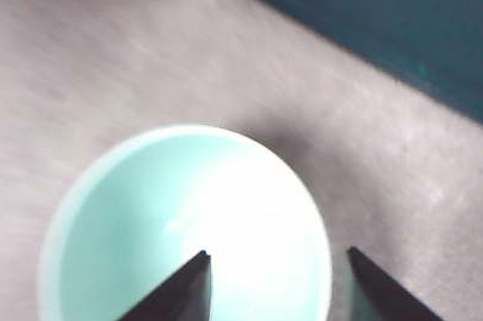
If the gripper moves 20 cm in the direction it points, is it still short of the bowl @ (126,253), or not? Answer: nope
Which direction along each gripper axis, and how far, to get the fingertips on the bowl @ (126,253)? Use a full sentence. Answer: It's 7.0 cm left, 7.2 cm down and 11.5 cm forward in the gripper's frame.
